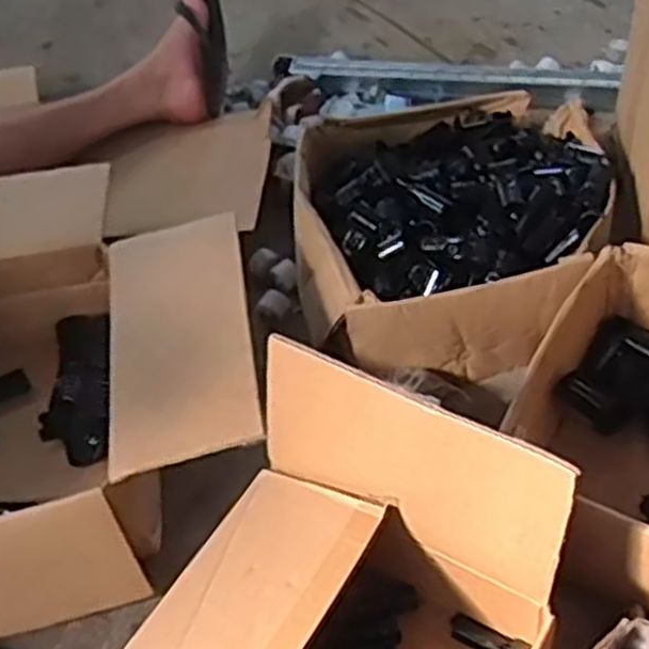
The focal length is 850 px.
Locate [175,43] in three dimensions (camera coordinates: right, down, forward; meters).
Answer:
(-0.187, -0.372, 1.187)

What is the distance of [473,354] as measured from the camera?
0.903 m

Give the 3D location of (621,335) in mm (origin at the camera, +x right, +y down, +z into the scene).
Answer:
(322, 12, 879)

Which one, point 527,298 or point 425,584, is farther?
point 527,298

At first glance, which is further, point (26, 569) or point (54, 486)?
point (54, 486)

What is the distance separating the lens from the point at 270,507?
2.325ft

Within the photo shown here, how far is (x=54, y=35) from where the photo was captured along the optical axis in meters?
1.540

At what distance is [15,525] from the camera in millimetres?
771

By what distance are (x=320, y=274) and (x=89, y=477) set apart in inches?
12.10

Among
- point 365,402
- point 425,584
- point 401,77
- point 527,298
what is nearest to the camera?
point 365,402

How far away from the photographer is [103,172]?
1030mm

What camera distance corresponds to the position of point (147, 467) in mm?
766

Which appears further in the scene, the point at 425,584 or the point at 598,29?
the point at 598,29

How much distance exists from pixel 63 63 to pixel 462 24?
648 millimetres

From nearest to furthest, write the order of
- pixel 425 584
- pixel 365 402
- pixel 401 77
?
pixel 365 402, pixel 425 584, pixel 401 77

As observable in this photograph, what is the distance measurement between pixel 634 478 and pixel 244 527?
371 millimetres

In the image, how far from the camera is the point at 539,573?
24.03 inches

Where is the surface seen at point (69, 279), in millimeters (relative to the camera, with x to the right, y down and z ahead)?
(-268, -49, 998)

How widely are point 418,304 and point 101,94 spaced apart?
0.576m

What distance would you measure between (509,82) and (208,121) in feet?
1.357

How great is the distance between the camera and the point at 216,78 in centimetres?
121.6

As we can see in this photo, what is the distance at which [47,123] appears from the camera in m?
1.174

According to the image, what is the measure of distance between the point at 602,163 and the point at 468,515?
50.4 cm
